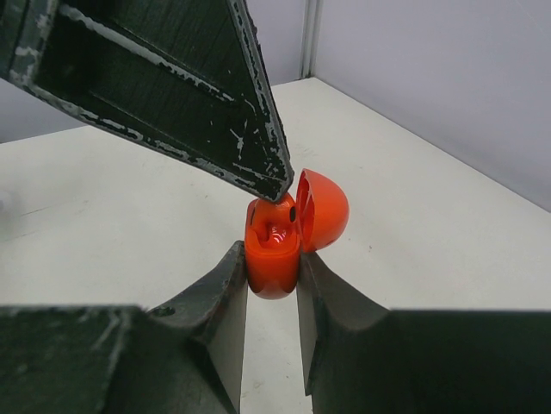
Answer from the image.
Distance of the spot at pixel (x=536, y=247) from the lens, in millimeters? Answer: Approximately 446mm
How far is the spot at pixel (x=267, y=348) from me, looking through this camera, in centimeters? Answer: Approximately 32.3cm
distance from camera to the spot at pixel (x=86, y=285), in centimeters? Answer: Approximately 36.3cm
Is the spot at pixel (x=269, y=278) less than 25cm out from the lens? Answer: Yes
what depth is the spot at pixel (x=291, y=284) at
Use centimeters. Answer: Approximately 12.5cm
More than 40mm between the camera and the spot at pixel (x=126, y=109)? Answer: Yes
